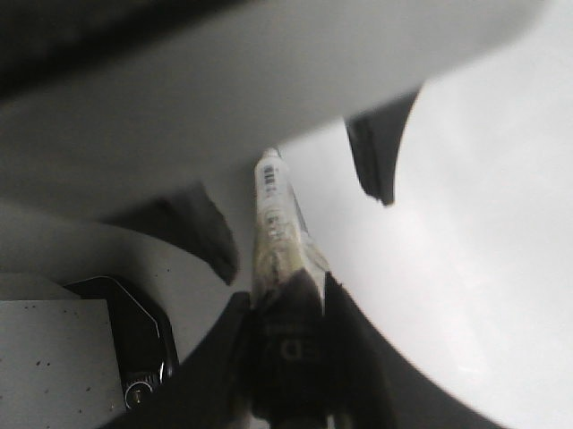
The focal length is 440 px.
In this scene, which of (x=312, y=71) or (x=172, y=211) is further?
(x=172, y=211)

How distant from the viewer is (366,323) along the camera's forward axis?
0.096 metres

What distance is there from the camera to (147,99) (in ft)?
0.306

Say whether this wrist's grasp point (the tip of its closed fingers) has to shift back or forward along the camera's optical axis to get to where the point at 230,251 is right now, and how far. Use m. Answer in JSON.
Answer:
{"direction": "forward", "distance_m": 0.056}

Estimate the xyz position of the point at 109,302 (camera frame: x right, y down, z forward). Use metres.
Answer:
(-0.349, 0.197, 0.889)

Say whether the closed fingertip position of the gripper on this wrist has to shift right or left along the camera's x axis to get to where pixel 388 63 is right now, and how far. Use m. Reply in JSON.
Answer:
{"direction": "right", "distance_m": 0.022}

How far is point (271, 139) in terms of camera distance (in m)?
0.118

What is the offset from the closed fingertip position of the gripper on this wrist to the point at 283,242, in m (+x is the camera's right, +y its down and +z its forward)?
(-0.003, -0.020, 0.022)

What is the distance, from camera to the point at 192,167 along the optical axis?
119 millimetres

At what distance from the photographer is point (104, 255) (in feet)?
3.577

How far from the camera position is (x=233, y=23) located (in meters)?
0.081

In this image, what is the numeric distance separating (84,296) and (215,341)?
3.005 feet

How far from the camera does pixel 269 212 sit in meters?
0.151

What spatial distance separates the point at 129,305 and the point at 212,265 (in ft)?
2.764

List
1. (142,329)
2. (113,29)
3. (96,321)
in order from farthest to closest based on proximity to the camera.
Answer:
(142,329), (96,321), (113,29)

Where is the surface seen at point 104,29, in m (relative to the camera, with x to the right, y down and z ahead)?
(-0.033, -0.032, 0.081)

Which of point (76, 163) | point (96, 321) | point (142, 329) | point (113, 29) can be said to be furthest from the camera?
point (142, 329)

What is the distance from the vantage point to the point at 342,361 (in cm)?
7.9

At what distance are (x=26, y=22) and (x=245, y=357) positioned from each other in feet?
0.236

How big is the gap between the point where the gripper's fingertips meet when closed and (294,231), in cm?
3.5

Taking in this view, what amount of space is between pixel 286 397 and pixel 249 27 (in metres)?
0.072

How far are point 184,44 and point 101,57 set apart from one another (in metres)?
0.015

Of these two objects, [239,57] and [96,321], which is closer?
[239,57]

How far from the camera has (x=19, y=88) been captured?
82 millimetres

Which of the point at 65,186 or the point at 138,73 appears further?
the point at 65,186

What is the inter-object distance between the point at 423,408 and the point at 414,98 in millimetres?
93

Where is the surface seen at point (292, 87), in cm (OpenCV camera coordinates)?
(0.2, -2.7, 10.2)
